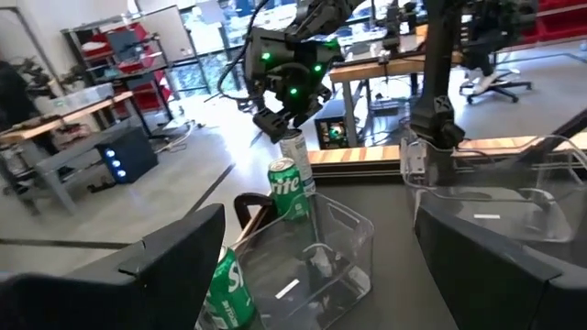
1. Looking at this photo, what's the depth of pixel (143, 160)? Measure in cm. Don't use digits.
three hundred forty-six centimetres
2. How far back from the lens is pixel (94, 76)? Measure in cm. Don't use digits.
four hundred forty-one centimetres
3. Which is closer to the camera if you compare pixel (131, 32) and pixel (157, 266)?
pixel (157, 266)
